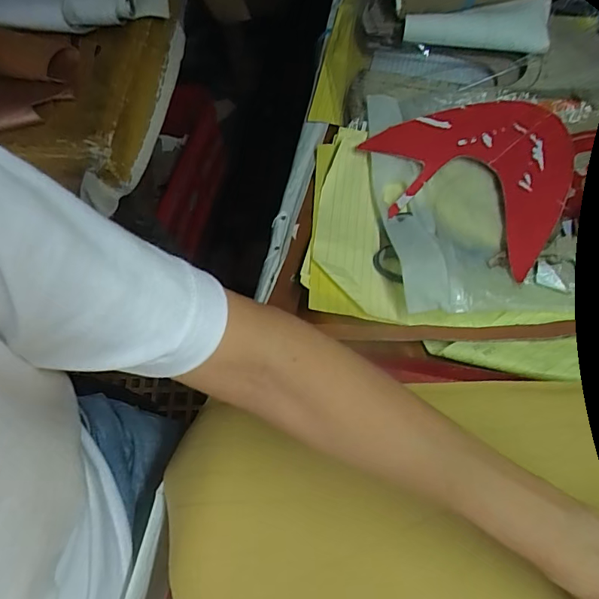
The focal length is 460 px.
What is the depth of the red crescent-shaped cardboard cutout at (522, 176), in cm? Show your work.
Opposite edges: (360, 150), (575, 150)
Real span: about 23.4 cm
Span in pixels = 575 - 360 = 215 px
Depth = focal length * real span / span in pixels = 460 * 23.4 / 215 = 50.1 cm
